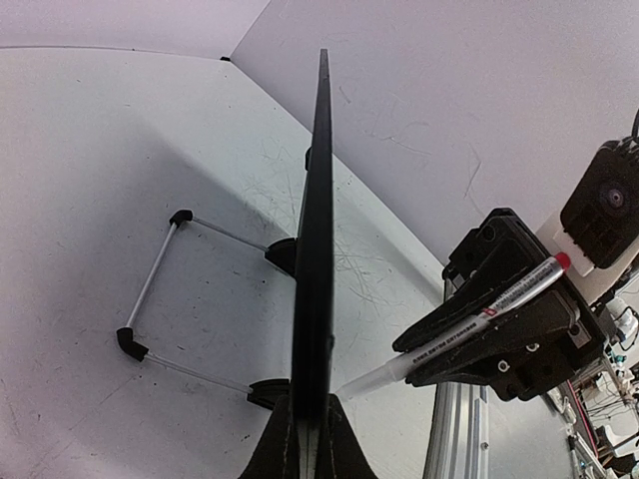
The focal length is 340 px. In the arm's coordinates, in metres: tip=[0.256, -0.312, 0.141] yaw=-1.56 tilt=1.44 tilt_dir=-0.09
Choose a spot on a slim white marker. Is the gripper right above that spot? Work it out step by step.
Slim white marker: at (478, 327)
Going straight down, the gripper lands at: (171, 473)
Error right in the picture ≈ 0.057 m
Error up in the picture ≈ 0.032 m
Picture right, in the arm's axes = (cos(yaw), sin(yaw)) = (cos(-1.56), sin(-1.56)) = (0.011, -1.000)
Picture up, in the arm's axes = (-sin(yaw), cos(yaw)) = (1.000, 0.011)
Move = error right × picture right + error up × picture up = 0.057 × (0.011, -1.000) + 0.032 × (1.000, 0.011) = (0.033, -0.057) m
Target = tip + move = (0.256, -0.312) + (0.033, -0.057) = (0.289, -0.369) m
Length of the move = √(0.033² + (-0.057)²) = 0.066 m
Lined up (within 0.02 m)? 0.066 ≥ 0.02, so no
